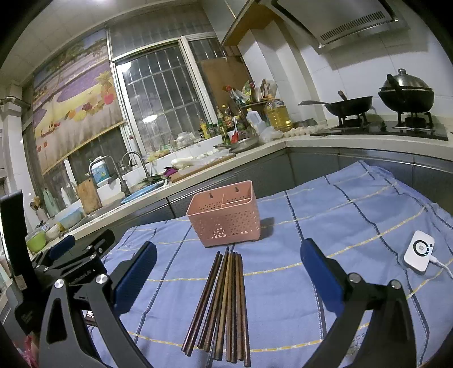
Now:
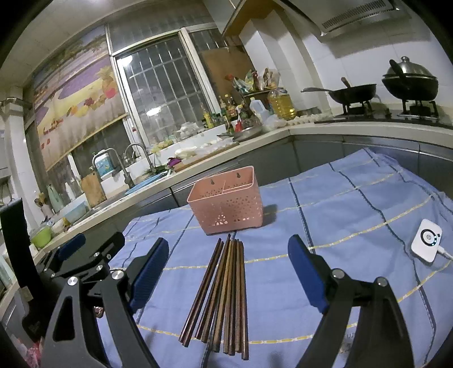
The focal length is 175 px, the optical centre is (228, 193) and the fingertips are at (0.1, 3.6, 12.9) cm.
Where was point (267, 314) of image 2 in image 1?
[266, 324]
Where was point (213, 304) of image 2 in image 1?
[214, 315]
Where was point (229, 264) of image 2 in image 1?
[228, 276]
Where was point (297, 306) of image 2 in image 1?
[295, 316]
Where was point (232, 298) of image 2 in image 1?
[232, 309]
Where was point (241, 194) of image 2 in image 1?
[240, 209]
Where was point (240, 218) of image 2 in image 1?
[238, 231]
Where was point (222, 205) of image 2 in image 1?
[221, 219]
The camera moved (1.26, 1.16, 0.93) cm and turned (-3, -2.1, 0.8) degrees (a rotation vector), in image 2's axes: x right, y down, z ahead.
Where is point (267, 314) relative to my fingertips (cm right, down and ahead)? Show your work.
In image 1: (266, 324)
Lens distortion: too large to triangulate
Estimated depth ≈ 20.3 cm
Right of the camera ≈ 5.6 cm
Down from the camera ≈ 17.4 cm
From the fingertips = (right, down, depth) - fingertips = (5.6, 17.4, 20.3) - (0.1, 3.6, 12.9) = (5.5, 13.8, 7.4) cm
Is that point where the fingertips would close? no
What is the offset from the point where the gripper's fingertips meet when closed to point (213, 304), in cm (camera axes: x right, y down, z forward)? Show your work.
In image 1: (214, 315)
Lens distortion: too large to triangulate
Estimated depth ≈ 24.4 cm
Right of the camera ≈ -2.4 cm
Down from the camera ≈ 18.2 cm
From the fingertips = (right, down, depth) - fingertips = (-2.4, 18.2, 24.4) - (0.1, 3.6, 12.9) = (-2.5, 14.6, 11.5) cm
Is that point where the fingertips would close? no
